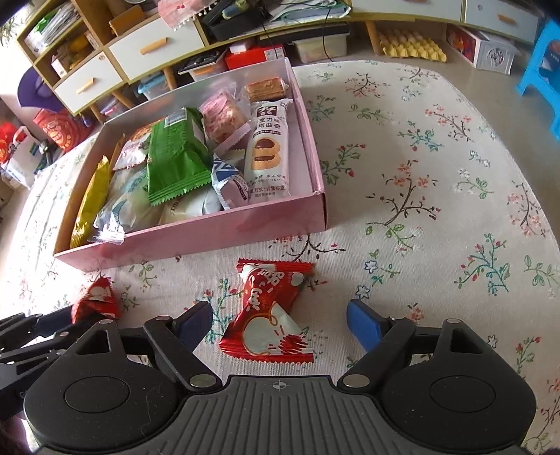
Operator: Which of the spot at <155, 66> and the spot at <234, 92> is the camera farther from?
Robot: the spot at <155, 66>
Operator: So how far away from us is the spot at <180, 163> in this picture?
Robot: 17.6 centimeters
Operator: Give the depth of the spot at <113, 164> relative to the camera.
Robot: 24.5 centimeters
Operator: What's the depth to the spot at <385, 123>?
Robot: 21.7 centimeters
